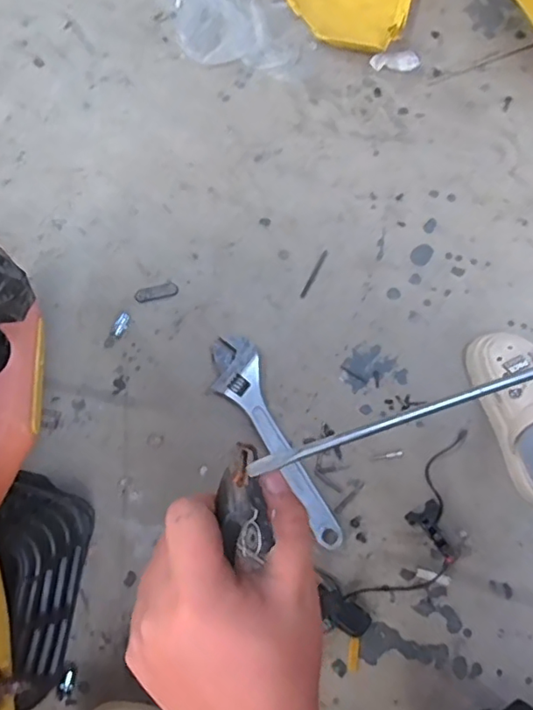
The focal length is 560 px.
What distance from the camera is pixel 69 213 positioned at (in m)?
0.960

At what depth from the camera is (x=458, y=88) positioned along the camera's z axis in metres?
1.036

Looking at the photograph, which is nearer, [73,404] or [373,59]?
[73,404]

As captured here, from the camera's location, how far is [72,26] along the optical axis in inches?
42.50

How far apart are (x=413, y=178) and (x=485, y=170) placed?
0.127 meters

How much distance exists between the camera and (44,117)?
102.1cm

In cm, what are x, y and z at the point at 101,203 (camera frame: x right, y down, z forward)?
(-28.3, -25.9, 96.9)

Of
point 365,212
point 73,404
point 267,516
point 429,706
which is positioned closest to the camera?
point 267,516

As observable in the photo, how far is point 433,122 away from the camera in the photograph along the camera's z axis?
3.350 ft

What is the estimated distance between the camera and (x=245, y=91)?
104.0 centimetres

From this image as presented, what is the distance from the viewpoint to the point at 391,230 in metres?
0.951

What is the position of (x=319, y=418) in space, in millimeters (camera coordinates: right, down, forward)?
(80, 98, 850)

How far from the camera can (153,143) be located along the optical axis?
100.6cm

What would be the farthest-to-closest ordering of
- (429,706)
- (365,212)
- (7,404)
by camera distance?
1. (365,212)
2. (429,706)
3. (7,404)

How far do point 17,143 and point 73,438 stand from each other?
1.781ft

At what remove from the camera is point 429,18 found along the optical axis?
3.554ft

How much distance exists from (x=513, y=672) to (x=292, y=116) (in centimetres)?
94.7

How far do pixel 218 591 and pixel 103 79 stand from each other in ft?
3.442

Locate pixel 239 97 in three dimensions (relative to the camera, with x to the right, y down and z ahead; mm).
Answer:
(-50, -467, 1035)

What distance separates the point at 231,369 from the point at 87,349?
0.772 feet

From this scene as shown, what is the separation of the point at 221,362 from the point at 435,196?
0.471 metres

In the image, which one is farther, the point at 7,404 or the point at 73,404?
the point at 73,404

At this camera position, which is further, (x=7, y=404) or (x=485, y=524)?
(x=485, y=524)
